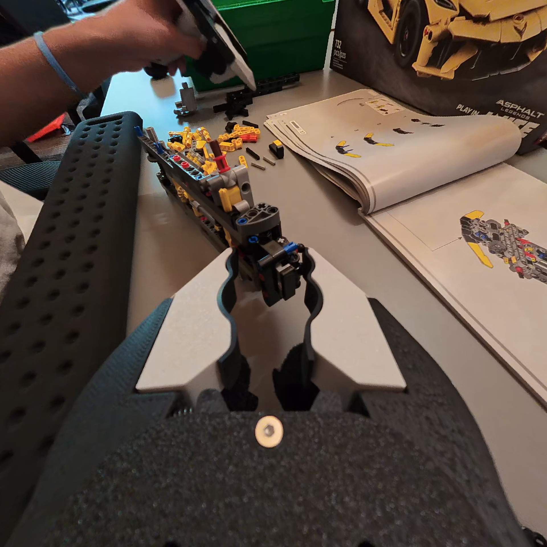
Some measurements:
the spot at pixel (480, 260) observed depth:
20.0 cm
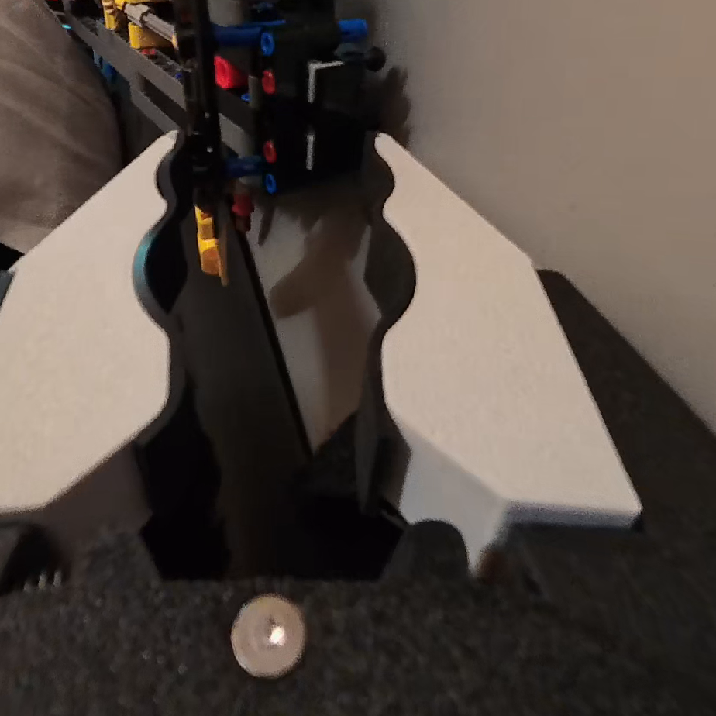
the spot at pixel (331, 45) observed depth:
12.3 cm
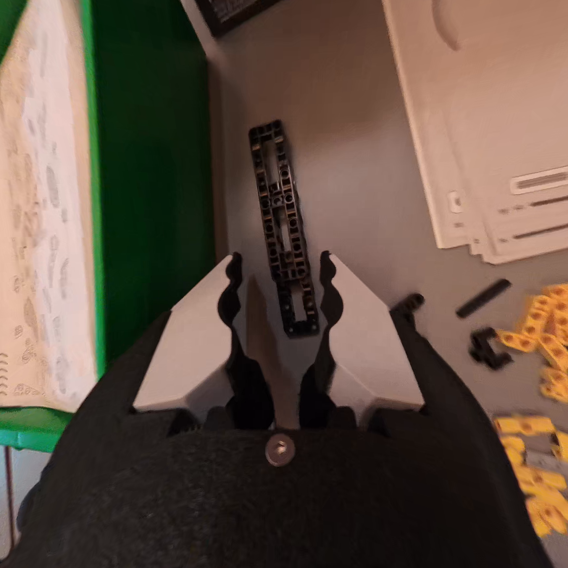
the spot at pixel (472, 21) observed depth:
14.1 cm
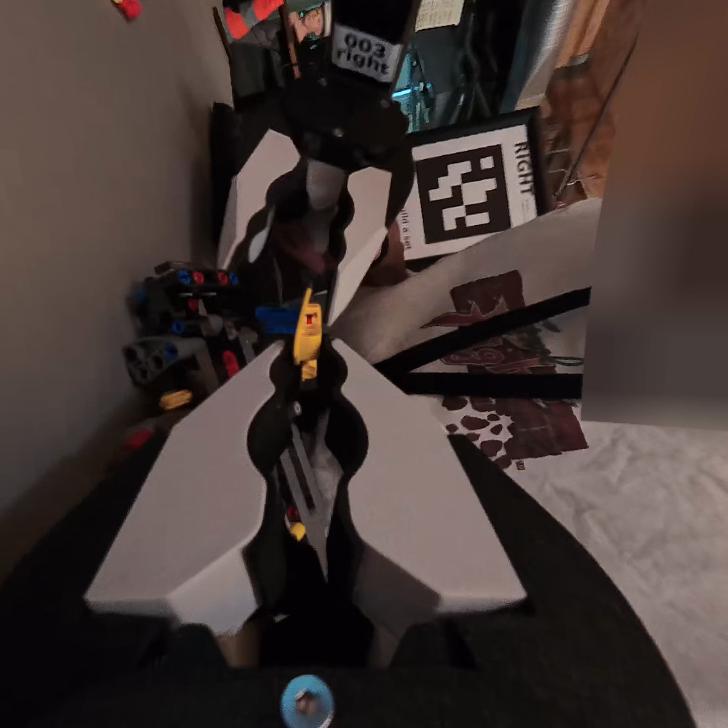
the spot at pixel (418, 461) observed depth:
9.0 cm
